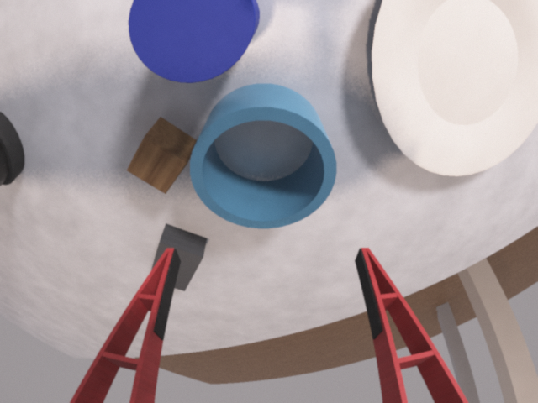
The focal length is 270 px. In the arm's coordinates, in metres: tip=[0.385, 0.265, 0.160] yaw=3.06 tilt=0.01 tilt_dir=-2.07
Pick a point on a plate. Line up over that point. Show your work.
Plate: pixel (456, 80)
Where the gripper would land: (266, 139)
Error right in the picture: about 0.146 m
Error up in the picture: about 0.064 m
Picture right, in the arm's axes = (cos(yaw), sin(yaw)) = (cos(3.06), sin(3.06)) = (-0.997, 0.082)
Picture up, in the arm's axes = (-sin(yaw), cos(yaw)) = (-0.082, -0.997)
Move = error right * picture right + error up * picture up = 0.146 * (-0.997, 0.082) + 0.064 * (-0.082, -0.997) = (-0.151, -0.052) m
Goal = tip + move = (0.385, 0.265) + (-0.151, -0.052) = (0.234, 0.213) m
Distance to move = sqrt((-0.151)^2 + (-0.052)^2) = 0.160 m
Already lined up (within 0.02 m)? 0.160 >= 0.02, so no
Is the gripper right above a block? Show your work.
Block: pixel (162, 155)
Where the gripper would land: (266, 139)
Error right in the picture: about -0.070 m
Error up in the picture: about 0.009 m (measured parallel to the ground, though from here the point appears below the landing spot)
Picture right, in the arm's axes = (cos(yaw), sin(yaw)) = (cos(3.06), sin(3.06)) = (-0.997, 0.082)
Picture up, in the arm's axes = (-sin(yaw), cos(yaw)) = (-0.082, -0.997)
Move = error right * picture right + error up * picture up = -0.070 * (-0.997, 0.082) + 0.009 * (-0.082, -0.997) = (0.069, -0.015) m
Goal = tip + move = (0.385, 0.265) + (0.069, -0.015) = (0.454, 0.250) m
Distance to move = sqrt(0.069^2 + (-0.015)^2) = 0.071 m
Lined up (within 0.02 m)? 0.071 >= 0.02, so no
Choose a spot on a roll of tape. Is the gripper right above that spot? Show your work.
Roll of tape: pixel (263, 195)
Where the gripper would land: (266, 139)
Error right in the picture: about -0.003 m
Error up in the picture: about -0.038 m
Picture right, in the arm's axes = (cos(yaw), sin(yaw)) = (cos(3.06), sin(3.06)) = (-0.997, 0.082)
Picture up, in the arm's axes = (-sin(yaw), cos(yaw)) = (-0.082, -0.997)
Move = error right * picture right + error up * picture up = -0.003 * (-0.997, 0.082) + (-0.038) * (-0.082, -0.997) = (0.006, 0.038) m
Goal = tip + move = (0.385, 0.265) + (0.006, 0.038) = (0.391, 0.303) m
Distance to move = sqrt(0.006^2 + 0.038^2) = 0.038 m
Lined up (within 0.02 m)? 0.038 >= 0.02, so no
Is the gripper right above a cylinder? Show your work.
Cylinder: pixel (192, 36)
Where the gripper would land: (266, 139)
Error right in the picture: about -0.028 m
Error up in the picture: about 0.087 m
Picture right, in the arm's axes = (cos(yaw), sin(yaw)) = (cos(3.06), sin(3.06)) = (-0.997, 0.082)
Picture up, in the arm's axes = (-sin(yaw), cos(yaw)) = (-0.082, -0.997)
Move = error right * picture right + error up * picture up = -0.028 * (-0.997, 0.082) + 0.087 * (-0.082, -0.997) = (0.021, -0.089) m
Goal = tip + move = (0.385, 0.265) + (0.021, -0.089) = (0.406, 0.176) m
Distance to move = sqrt(0.021^2 + (-0.089)^2) = 0.091 m
Lined up (within 0.02 m)? 0.091 >= 0.02, so no
